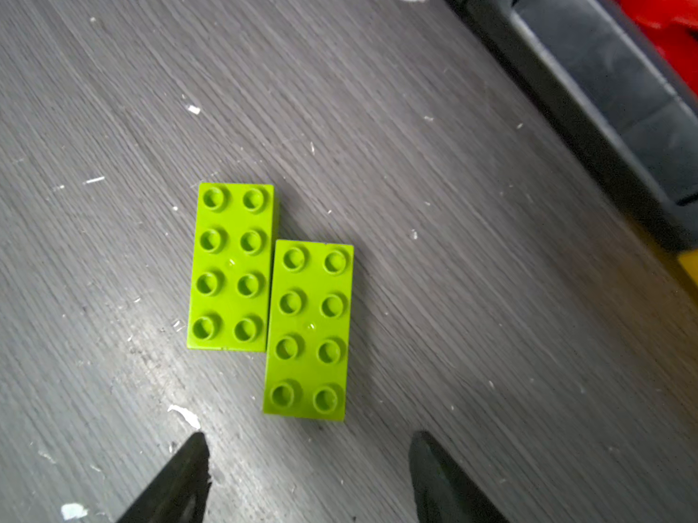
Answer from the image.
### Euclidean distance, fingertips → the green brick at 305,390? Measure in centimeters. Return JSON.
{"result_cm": 2.7}

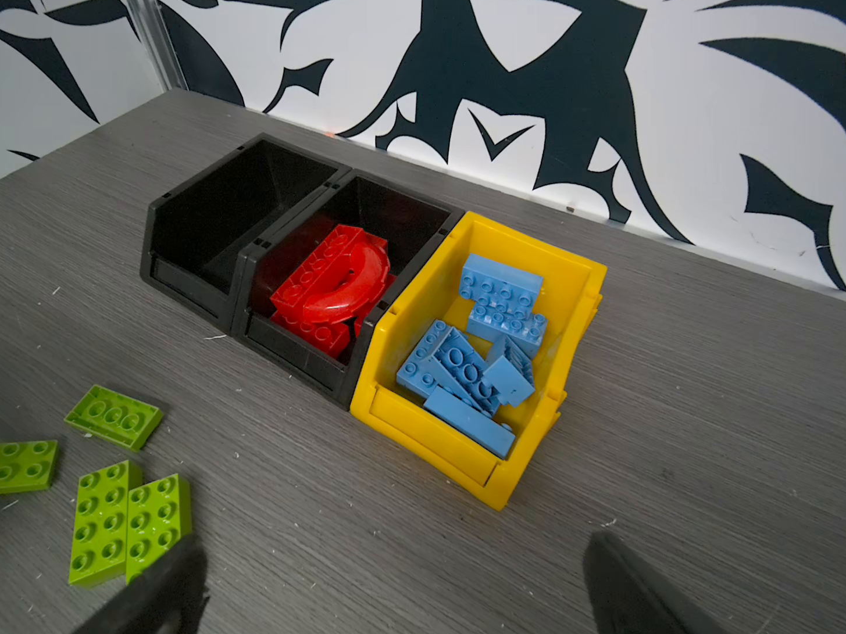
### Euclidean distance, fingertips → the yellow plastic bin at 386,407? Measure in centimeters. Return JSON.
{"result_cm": 17.7}

